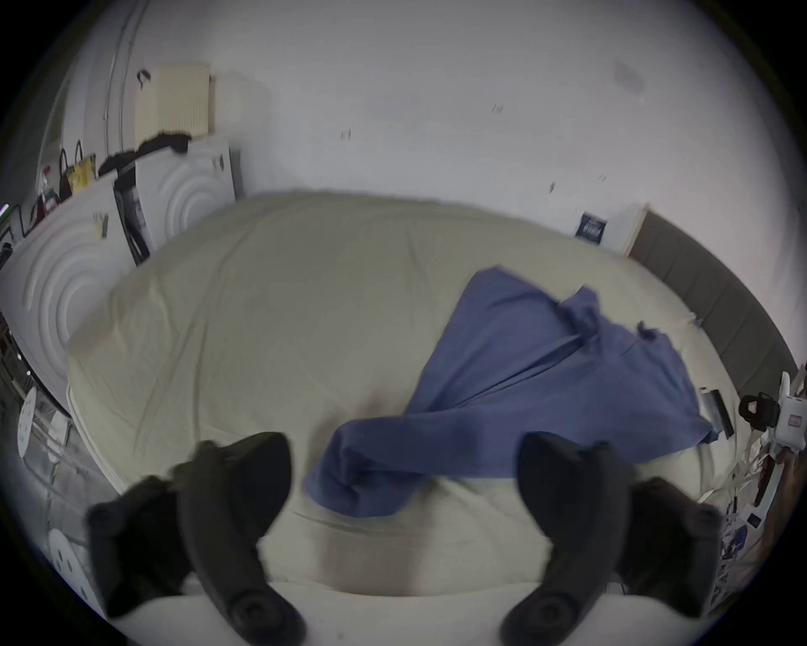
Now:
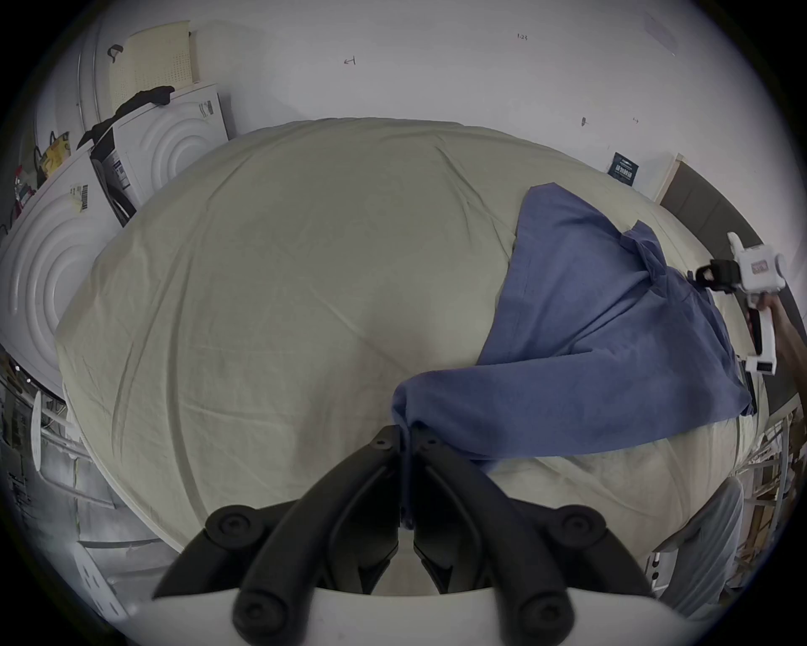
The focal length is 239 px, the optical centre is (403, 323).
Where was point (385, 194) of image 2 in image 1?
[356, 287]
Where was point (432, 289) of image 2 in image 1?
[374, 365]
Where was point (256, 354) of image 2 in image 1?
[261, 398]
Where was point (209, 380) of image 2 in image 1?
[229, 411]
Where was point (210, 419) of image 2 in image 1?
[228, 434]
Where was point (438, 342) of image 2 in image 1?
[372, 399]
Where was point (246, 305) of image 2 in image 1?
[255, 366]
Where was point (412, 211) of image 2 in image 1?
[372, 303]
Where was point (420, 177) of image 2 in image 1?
[385, 270]
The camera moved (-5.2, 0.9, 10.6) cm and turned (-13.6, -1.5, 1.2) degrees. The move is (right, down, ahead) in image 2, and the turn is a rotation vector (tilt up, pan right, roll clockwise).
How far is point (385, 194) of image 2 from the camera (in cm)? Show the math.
Match in image 1: (356, 287)
Lens distortion: too large to triangulate
Depth ≈ 27.5 cm
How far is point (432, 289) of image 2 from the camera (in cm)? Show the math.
Match in image 1: (374, 365)
Lens distortion: small
Without the rotation = (374, 365) rotated by (13.6, 1.5, -1.2) degrees = (381, 308)
Parallax in x = 381 - 432 = -51 px
Pixels from centre = 381 - 403 = -22 px
Depth = (focal length * move right - pixels from centre * move ahead) / parallax = (239 * (-5.2) - (-22) * 10.6) / (-51) = (-1242.8 - (-233.2)) / (-51) = -1009.6 / (-51) = 19.8 cm
